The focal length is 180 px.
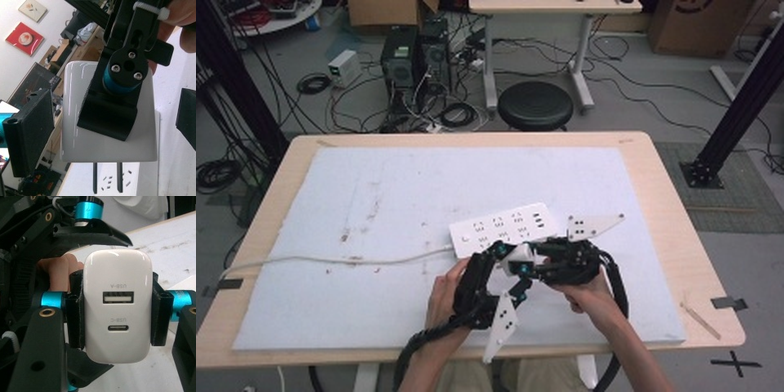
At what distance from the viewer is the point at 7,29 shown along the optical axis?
10.178 feet

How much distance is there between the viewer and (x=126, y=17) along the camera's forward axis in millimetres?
66

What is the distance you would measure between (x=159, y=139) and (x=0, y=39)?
11.406ft

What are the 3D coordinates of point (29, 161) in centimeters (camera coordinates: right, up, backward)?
(-3.4, -3.2, -8.9)

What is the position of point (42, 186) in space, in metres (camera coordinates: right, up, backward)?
(-0.776, -1.250, -2.494)

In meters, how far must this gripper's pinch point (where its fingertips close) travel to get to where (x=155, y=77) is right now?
0.256

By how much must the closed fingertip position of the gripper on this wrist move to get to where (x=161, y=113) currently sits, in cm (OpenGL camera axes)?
(8.4, -1.7, -15.1)

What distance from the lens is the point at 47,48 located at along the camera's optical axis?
332.4cm

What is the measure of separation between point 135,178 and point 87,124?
155 millimetres

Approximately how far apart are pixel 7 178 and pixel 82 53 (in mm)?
2177

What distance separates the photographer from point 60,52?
2974 millimetres

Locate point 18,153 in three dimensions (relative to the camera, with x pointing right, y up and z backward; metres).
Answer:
(-0.038, -0.027, -0.085)

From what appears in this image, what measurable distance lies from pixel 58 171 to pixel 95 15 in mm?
1452

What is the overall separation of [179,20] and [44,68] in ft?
6.346

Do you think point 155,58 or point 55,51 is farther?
point 55,51

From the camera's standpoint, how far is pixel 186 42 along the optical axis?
0.109 metres

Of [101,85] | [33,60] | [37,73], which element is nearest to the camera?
[101,85]

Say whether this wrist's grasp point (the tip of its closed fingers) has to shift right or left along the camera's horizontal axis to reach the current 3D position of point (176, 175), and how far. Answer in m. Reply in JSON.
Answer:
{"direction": "right", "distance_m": 0.072}

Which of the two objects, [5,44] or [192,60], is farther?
[5,44]

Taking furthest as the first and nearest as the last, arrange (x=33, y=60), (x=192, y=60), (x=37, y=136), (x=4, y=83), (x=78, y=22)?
(x=33, y=60) → (x=4, y=83) → (x=78, y=22) → (x=192, y=60) → (x=37, y=136)

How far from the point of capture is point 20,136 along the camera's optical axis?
83 mm

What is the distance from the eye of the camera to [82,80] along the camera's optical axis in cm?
7.4

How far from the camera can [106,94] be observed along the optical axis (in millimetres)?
64

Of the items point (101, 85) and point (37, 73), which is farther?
point (37, 73)

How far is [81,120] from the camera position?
0.066 metres

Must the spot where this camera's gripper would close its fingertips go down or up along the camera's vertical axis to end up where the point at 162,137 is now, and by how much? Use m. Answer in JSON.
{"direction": "down", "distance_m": 0.045}

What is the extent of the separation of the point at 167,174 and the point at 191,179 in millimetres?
30
